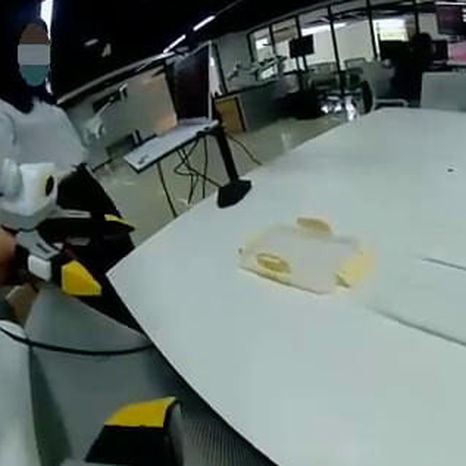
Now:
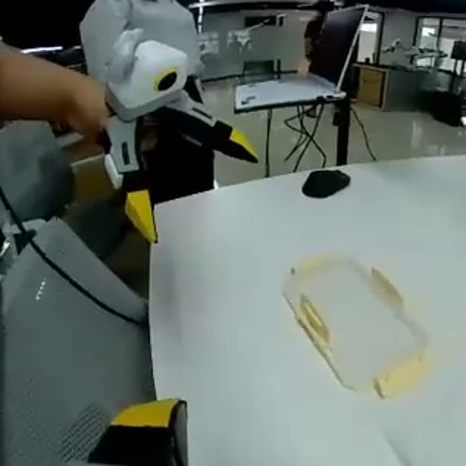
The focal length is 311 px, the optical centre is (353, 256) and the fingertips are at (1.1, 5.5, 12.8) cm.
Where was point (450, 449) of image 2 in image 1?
[416, 293]
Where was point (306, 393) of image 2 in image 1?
[292, 310]
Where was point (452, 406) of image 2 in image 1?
[401, 269]
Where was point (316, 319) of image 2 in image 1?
[275, 261]
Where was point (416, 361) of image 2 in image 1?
[358, 255]
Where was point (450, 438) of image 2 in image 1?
[412, 287]
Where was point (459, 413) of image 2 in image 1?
[409, 271]
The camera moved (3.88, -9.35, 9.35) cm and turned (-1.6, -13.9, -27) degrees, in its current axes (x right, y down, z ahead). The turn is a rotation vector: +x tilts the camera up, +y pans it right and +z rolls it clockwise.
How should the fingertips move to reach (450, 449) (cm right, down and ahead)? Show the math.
Same point in image 1: (416, 293)
Lens distortion: too large to triangulate
Estimated depth ~ 22.9 cm
Right of the camera ~ 8.7 cm
Down from the camera ~ 17.2 cm
Offset = (right, down, depth) - fingertips = (8.7, 17.2, 22.9) - (1.1, 5.5, 12.8) = (7.6, 11.7, 10.1) cm
Between the fingers? no
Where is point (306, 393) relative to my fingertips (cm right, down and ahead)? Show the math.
Same point in image 1: (292, 310)
Lens distortion: too large to triangulate
Estimated depth ~ 26.8 cm
Right of the camera ~ -4.4 cm
Down from the camera ~ 12.8 cm
Offset = (right, down, depth) - fingertips = (-4.4, 12.8, 26.8) - (1.1, 5.5, 12.8) = (-5.5, 7.3, 14.0) cm
Between the fingers? no
